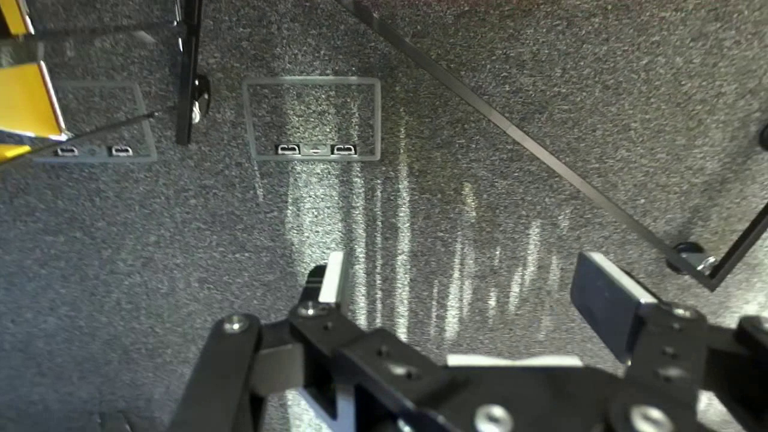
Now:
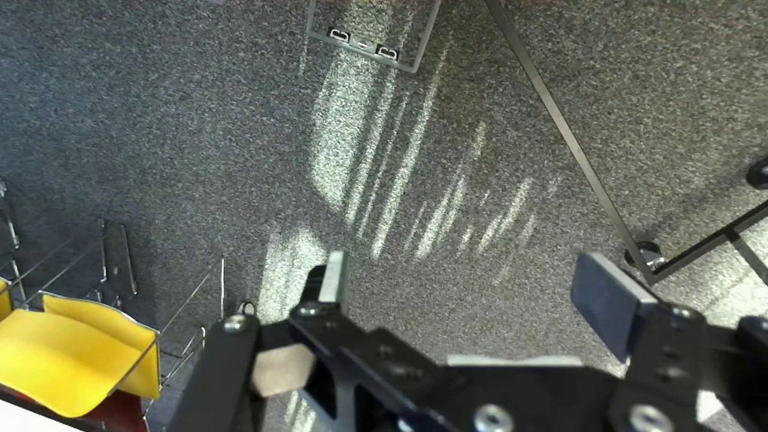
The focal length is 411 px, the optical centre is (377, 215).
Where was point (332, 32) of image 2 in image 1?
[280, 149]
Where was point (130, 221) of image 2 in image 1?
[128, 407]
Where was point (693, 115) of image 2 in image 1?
[680, 104]
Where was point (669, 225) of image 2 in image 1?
[700, 218]
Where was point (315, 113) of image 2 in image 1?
[289, 232]
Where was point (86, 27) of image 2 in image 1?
[21, 229]
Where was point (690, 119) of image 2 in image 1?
[678, 109]
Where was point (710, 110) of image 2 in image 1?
[695, 93]
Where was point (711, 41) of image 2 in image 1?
[668, 29]
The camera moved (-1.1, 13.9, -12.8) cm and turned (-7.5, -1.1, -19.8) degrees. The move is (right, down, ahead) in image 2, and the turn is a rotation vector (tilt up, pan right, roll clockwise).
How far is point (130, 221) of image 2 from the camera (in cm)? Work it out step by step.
In image 1: (128, 407)
Lens distortion: small
With the camera's turn undone = (128, 407) rotated by (7.5, 1.1, 19.8) degrees = (109, 256)
Shift in y = 256 - 221 = 35 px
Pixels from centre = 256 - 215 = 41 px
Depth = (focal length * move down - pixels from centre * move ahead) / shift = (411 * 13.9 - 41 * (-12.8)) / 35 = (5712.9 - (-524.8)) / 35 = 6237.7 / 35 = 178.2 cm
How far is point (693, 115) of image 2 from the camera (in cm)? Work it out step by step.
In image 1: (680, 104)
Lens distortion: small
With the camera's turn undone = (680, 104) rotated by (7.5, 1.1, 19.8) degrees = (731, 161)
Shift in y = 161 - 115 = 46 px
Pixels from centre = 161 - 215 = -54 px
Depth = (focal length * move down - pixels from centre * move ahead) / shift = (411 * 13.9 - (-54) * (-12.8)) / 46 = (5712.9 - 691.2) / 46 = 5021.7 / 46 = 109.2 cm
